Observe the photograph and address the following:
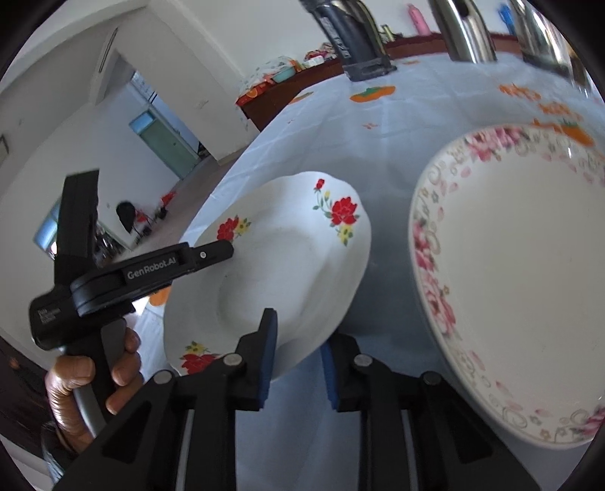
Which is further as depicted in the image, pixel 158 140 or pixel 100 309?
pixel 158 140

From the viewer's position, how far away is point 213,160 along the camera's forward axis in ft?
14.818

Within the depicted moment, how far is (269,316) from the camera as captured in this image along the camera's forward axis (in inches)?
4.26

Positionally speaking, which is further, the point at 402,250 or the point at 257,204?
the point at 257,204

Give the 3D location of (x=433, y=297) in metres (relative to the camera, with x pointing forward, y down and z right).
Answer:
(0.072, 0.014, 0.050)

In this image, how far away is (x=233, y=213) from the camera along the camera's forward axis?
208 mm

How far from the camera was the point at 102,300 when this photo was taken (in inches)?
3.52

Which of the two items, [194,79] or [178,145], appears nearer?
[194,79]

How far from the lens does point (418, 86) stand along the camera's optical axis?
0.260m

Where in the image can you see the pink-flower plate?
(522, 272)

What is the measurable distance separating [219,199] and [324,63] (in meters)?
2.221

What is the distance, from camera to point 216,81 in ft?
7.750

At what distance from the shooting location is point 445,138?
162 mm

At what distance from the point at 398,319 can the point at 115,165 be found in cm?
572.9

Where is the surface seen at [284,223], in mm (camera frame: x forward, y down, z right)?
(189, -29, -9)

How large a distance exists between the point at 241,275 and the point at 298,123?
345mm

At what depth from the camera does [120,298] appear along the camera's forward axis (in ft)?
0.329

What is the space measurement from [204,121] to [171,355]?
3.998 meters
